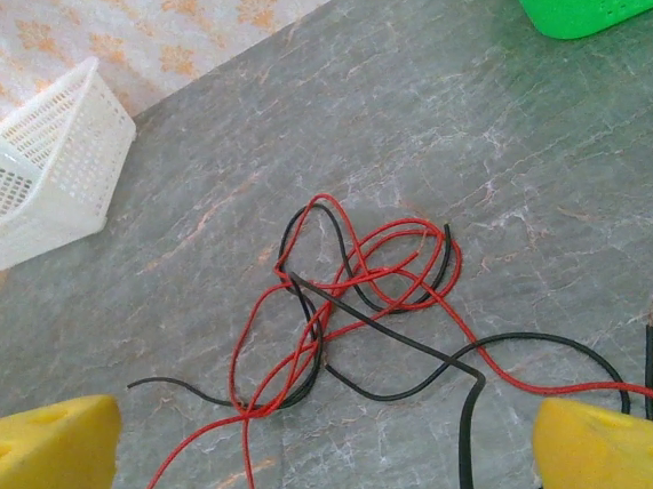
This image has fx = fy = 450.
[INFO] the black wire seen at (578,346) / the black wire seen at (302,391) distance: 17.3 cm
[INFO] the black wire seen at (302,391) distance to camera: 30.8 cm
